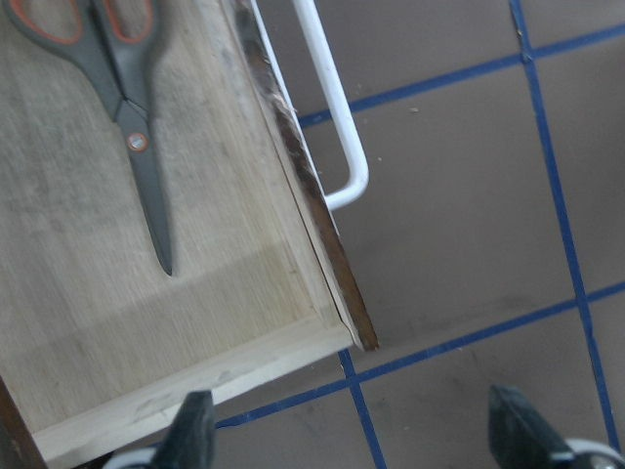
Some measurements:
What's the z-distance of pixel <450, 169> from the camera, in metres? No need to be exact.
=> 0.41 m
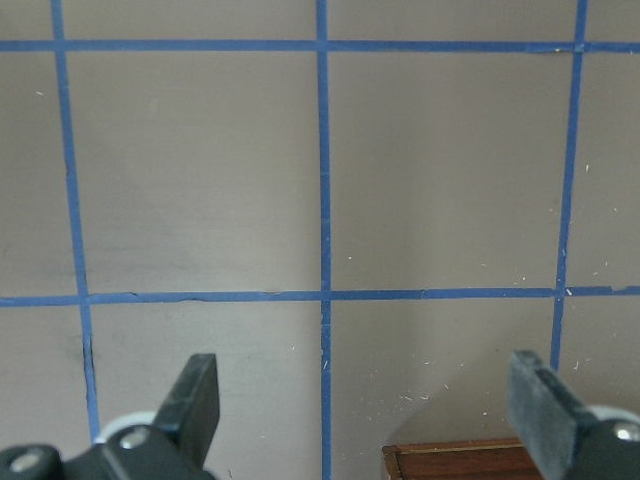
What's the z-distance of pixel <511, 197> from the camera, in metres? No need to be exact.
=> 0.47 m
